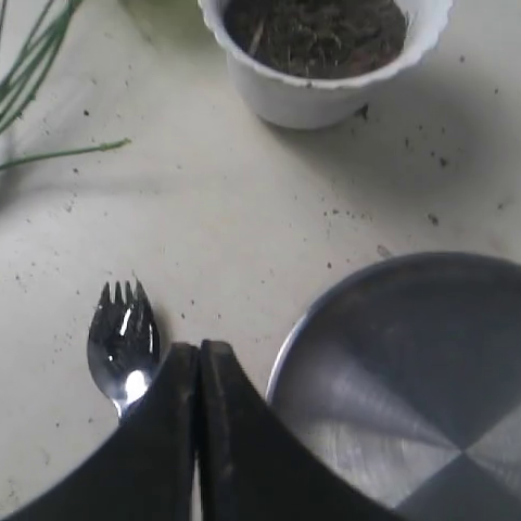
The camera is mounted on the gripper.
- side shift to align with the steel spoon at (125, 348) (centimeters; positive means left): +3.8
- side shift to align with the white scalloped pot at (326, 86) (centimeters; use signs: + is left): -6.0
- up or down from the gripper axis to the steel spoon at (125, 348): down
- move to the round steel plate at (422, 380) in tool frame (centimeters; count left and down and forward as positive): [-11.4, +9.3, +13.0]
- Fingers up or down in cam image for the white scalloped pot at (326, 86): up
